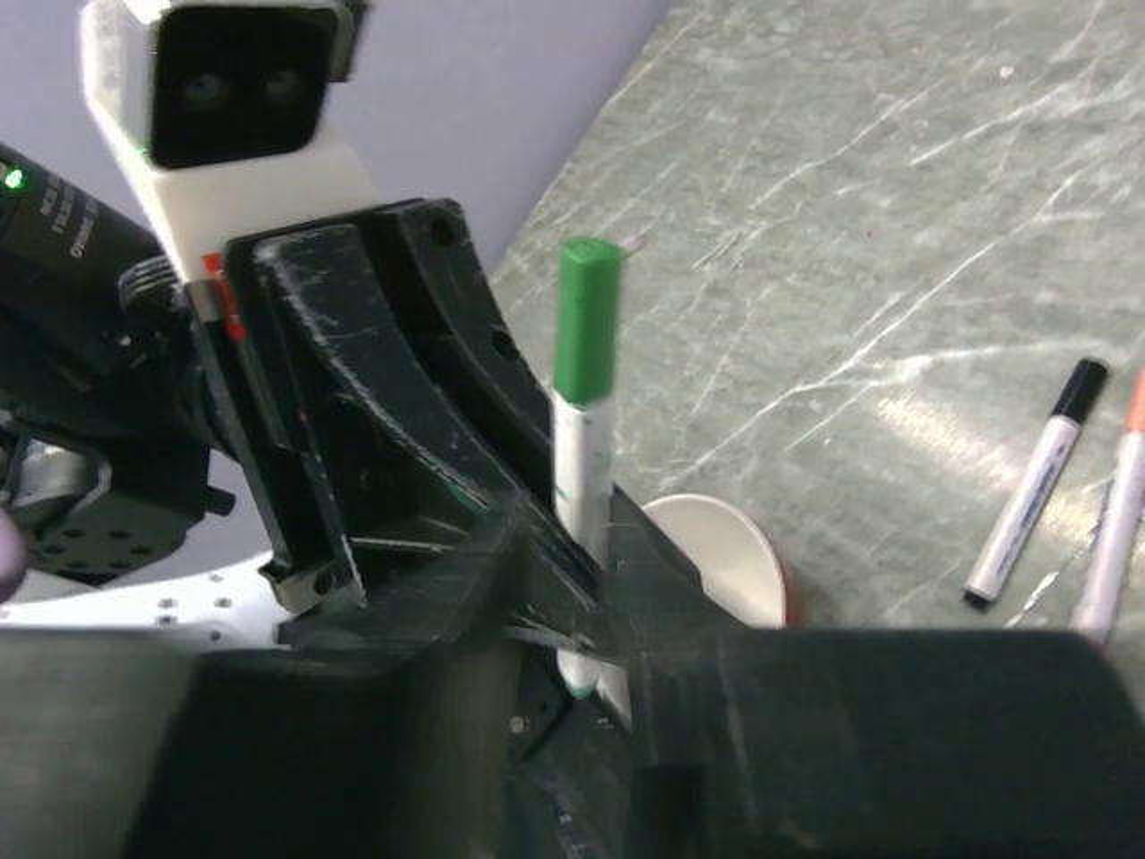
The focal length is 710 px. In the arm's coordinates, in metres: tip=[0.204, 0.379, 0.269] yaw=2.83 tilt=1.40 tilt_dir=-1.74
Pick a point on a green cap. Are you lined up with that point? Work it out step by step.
Green cap: pixel (591, 260)
Where the gripper would land if it went straight down: (572, 517)
Error right in the image ≈ 0.033 m
Error up in the image ≈ 0.032 m
Image right, in the arm's axes = (cos(yaw), sin(yaw)) = (cos(2.83), sin(2.83)) = (-0.952, 0.307)
Image up, in the arm's axes = (-sin(yaw), cos(yaw)) = (-0.307, -0.952)
Move = error right · image right + error up · image up = 0.033 · (-0.952, 0.307) + 0.032 · (-0.307, -0.952) = (-0.041, -0.020) m
Goal = tip + move = (0.204, 0.379) + (-0.041, -0.020) = (0.163, 0.359) m
Length of the move = √((-0.041)² + (-0.020)²) = 0.046 m
Lined up (within 0.02 m)? 0.046 ≥ 0.02, so no
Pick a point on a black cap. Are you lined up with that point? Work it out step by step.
Black cap: pixel (1086, 380)
Where the gripper would land if it went straight down: (572, 517)
Error right in the image ≈ 0.090 m
Error up in the image ≈ 0.110 m
Image right, in the arm's axes = (cos(yaw), sin(yaw)) = (cos(2.83), sin(2.83)) = (-0.952, 0.307)
Image up, in the arm's axes = (-sin(yaw), cos(yaw)) = (-0.307, -0.952)
Move = error right · image right + error up · image up = 0.090 · (-0.952, 0.307) + 0.110 · (-0.307, -0.952) = (-0.119, -0.077) m
Goal = tip + move = (0.204, 0.379) + (-0.119, -0.077) = (0.085, 0.302) m
Length of the move = √((-0.119)² + (-0.077)²) = 0.142 m
Lined up (within 0.02 m)? 0.142 ≥ 0.02, so no
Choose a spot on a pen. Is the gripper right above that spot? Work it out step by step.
Pen: pixel (1024, 509)
Where the gripper would land if it went straight down: (572, 517)
Error right in the image ≈ 0.052 m
Error up in the image ≈ 0.059 m
Image right, in the arm's axes = (cos(yaw), sin(yaw)) = (cos(2.83), sin(2.83)) = (-0.952, 0.307)
Image up, in the arm's axes = (-sin(yaw), cos(yaw)) = (-0.307, -0.952)
Move = error right · image right + error up · image up = 0.052 · (-0.952, 0.307) + 0.059 · (-0.307, -0.952) = (-0.068, -0.040) m
Goal = tip + move = (0.204, 0.379) + (-0.068, -0.040) = (0.136, 0.339) m
Length of the move = √((-0.068)² + (-0.040)²) = 0.079 m
Lined up (within 0.02 m)? 0.079 ≥ 0.02, so no
